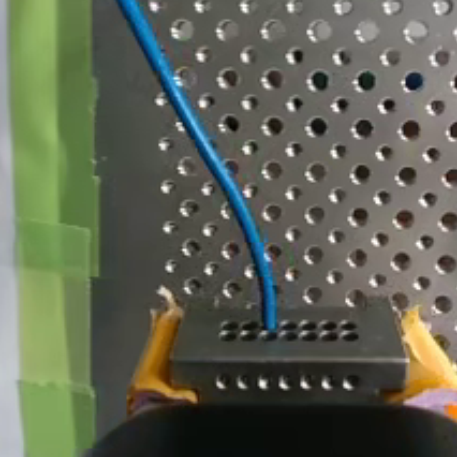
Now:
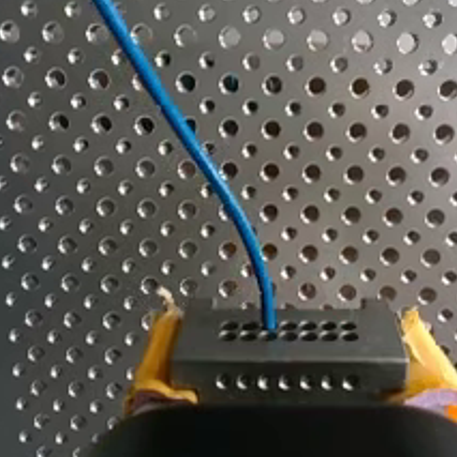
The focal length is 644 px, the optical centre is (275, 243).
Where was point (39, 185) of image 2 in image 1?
[206, 189]
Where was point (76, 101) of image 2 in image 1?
[248, 101]
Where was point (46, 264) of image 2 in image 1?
[208, 270]
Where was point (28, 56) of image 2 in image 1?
[202, 54]
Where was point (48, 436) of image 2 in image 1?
hidden
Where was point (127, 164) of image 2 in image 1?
[299, 166]
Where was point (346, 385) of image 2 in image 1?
moved
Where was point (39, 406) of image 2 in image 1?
hidden
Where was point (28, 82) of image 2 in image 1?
[201, 81]
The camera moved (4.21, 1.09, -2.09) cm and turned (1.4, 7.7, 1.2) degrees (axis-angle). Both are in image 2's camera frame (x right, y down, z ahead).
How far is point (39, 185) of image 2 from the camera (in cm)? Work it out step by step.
Same point in image 1: (206, 189)
Lens distortion: small
Corrected for the turn = (206, 189) rotated by (-1.4, -7.7, -1.2) degrees = (116, 206)
Shift in x = 116 − 39 = 77 px
Pixels from centre = 116 − 275 = -159 px
Depth = (focal length × move right − pixels from centre × move ahead) / shift = (644 × 4.21 − (-159) × (-2.09)) / 77 = (2711.24 − 332.31) / 77 = 2378.93 / 77 = 30.9 cm
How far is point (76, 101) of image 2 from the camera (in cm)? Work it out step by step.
Same point in image 1: (248, 101)
Lens distortion: small
Corrected for the turn = (248, 101) rotated by (-1.4, -7.7, -1.2) degrees = (158, 117)
Shift in x = 158 − 76 = 82 px
Pixels from centre = 158 − 275 = -117 px
Depth = (focal length × move right − pixels from centre × move ahead) / shift = (644 × 4.21 − (-117) × (-2.09)) / 82 = (2711.24 − 244.53) / 82 = 2466.71 / 82 = 30.1 cm
